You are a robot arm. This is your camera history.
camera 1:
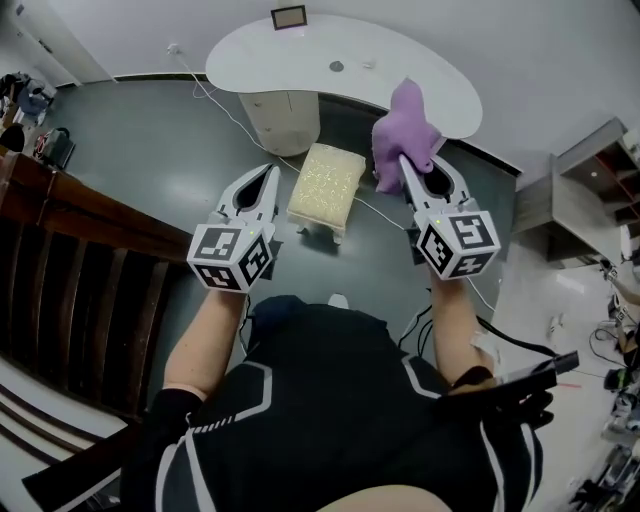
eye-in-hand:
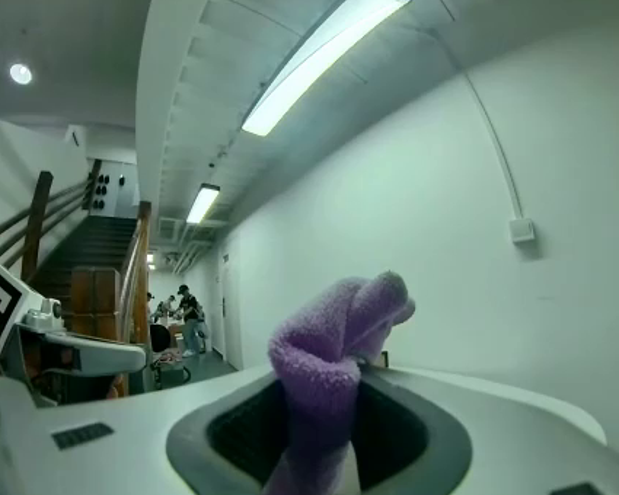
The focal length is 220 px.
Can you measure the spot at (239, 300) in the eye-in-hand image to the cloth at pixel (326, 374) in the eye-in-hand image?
Estimated: 2.92 metres.
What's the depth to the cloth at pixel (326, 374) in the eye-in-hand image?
0.08 metres, roughly.
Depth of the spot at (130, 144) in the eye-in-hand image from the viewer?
It's roughly 3.44 metres from the lens.
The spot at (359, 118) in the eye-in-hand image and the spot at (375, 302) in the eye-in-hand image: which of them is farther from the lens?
My answer is the spot at (359, 118) in the eye-in-hand image.
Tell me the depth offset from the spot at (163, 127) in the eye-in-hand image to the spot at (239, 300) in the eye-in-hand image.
1.42 metres farther.
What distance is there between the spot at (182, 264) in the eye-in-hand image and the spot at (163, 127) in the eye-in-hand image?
Somewhere around 3.89 metres.
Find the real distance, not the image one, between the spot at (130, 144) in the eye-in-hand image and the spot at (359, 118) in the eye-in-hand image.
About 4.48 metres.
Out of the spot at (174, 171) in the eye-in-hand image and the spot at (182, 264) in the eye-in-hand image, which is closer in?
The spot at (174, 171) in the eye-in-hand image is nearer the lens.
